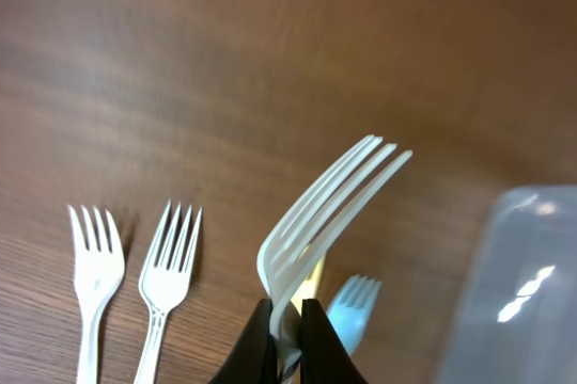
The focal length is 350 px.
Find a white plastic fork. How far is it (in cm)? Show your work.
Location: (169, 261)
Endpoints: (139, 289), (182, 299)
Size in the image = √((182 − 139)² + (299 − 289)²) = 44 px
Real size ≈ 2.6 cm
Distance = focal length × real size / size in the image = 350 × 2.6 / 44 = 20.7 cm
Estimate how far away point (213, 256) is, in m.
0.21
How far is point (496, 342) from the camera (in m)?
0.24
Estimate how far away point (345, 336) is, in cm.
21.9
